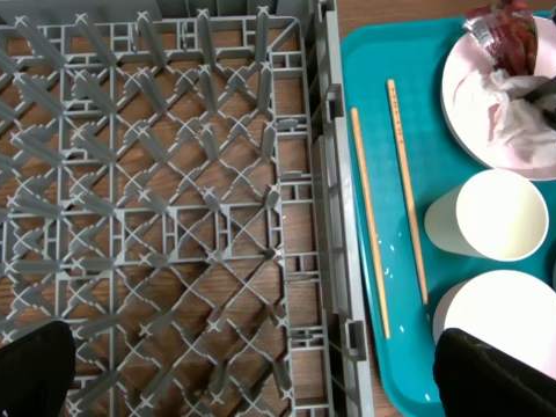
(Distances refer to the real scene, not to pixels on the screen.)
the spot at pixel (387, 235) to the spot at pixel (424, 316) straight line:
8.9 cm
the spot at pixel (461, 247) camera range:
34.2 cm
dist the spot at pixel (209, 104) to the spot at pixel (233, 140):
4.4 cm
the spot at pixel (233, 140) z-depth:
39.0 cm
the spot at pixel (211, 87) camera distance:
36.9 cm
